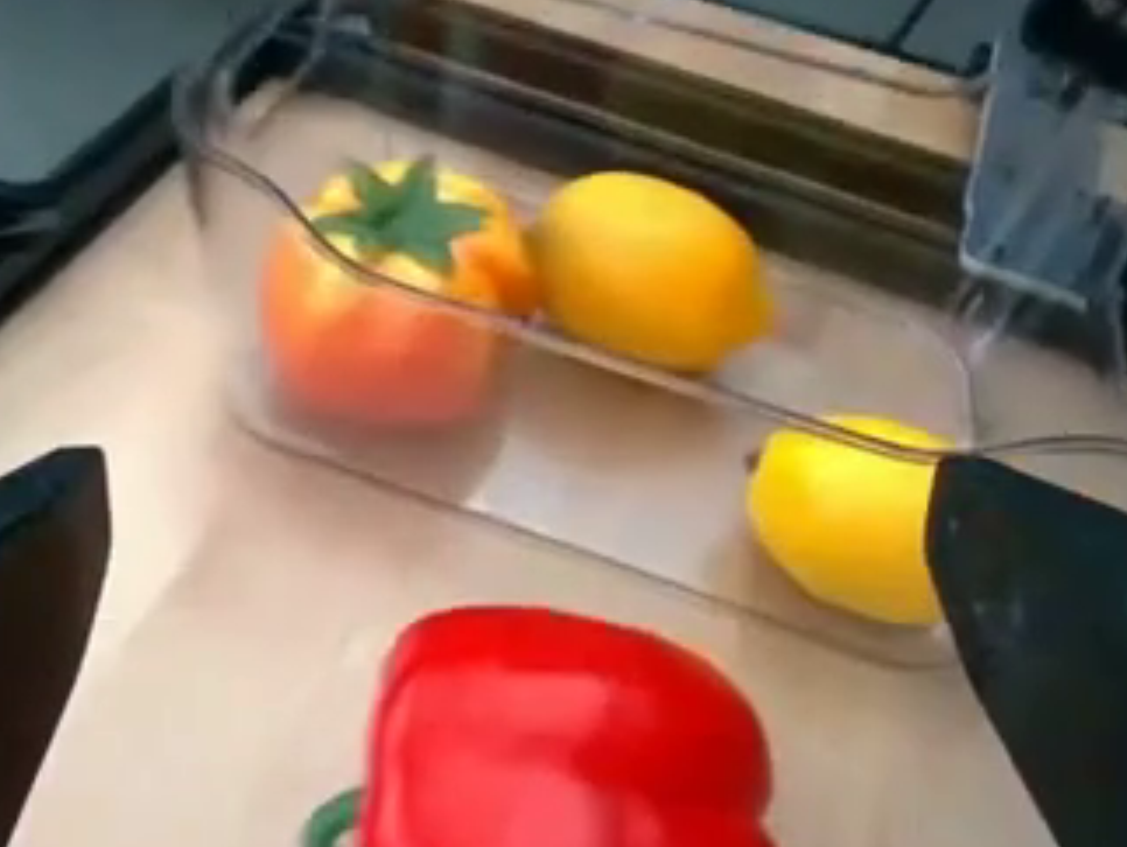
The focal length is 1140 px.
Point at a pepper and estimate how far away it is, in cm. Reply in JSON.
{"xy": [554, 775], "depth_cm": 20.1}
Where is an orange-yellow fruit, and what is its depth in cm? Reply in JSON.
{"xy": [652, 271], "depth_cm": 33.3}
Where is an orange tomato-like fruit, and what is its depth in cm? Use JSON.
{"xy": [393, 299], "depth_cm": 30.1}
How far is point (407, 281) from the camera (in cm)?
30.3
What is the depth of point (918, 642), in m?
0.306
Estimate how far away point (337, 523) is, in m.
0.319
